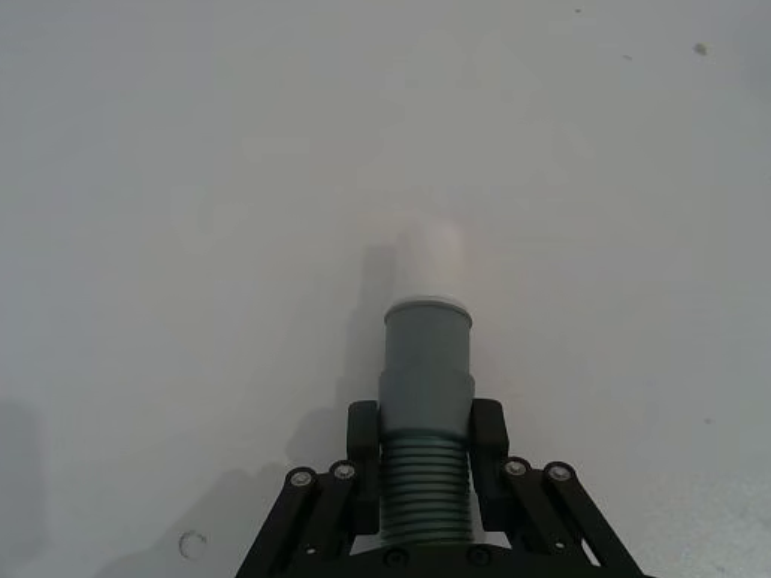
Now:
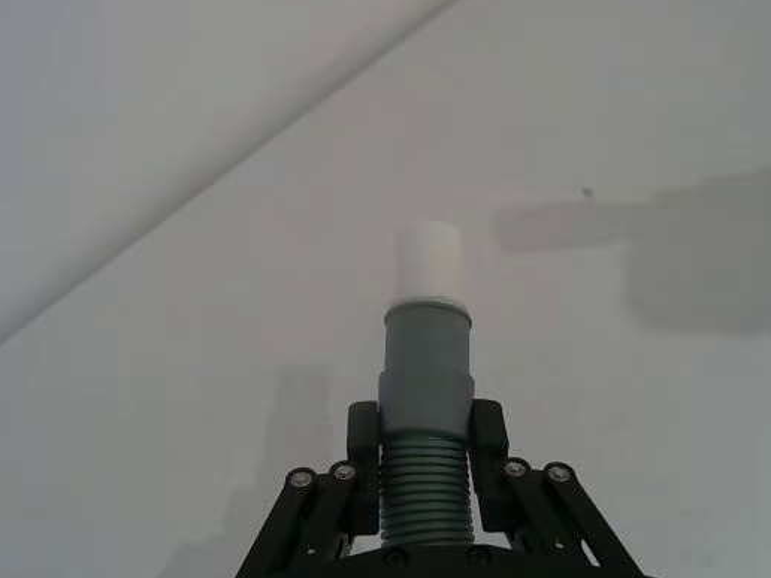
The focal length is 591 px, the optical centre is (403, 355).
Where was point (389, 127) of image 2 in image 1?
out of view
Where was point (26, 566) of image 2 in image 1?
out of view
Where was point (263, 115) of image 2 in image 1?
out of view
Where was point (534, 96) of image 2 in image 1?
out of view
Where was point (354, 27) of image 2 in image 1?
out of view
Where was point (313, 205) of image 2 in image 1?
out of view
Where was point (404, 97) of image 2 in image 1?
out of view
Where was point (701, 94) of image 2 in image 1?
out of view
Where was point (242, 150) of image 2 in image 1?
out of view
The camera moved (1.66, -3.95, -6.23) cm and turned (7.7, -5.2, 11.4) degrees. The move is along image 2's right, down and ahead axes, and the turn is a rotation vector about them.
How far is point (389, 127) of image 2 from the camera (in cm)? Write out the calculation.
In image 1: out of view, so can't triangulate
Depth by eye ≈ 29.5 cm
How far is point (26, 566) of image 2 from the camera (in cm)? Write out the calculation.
In image 1: out of view, so can't triangulate
Depth by eye ≈ 19.5 cm
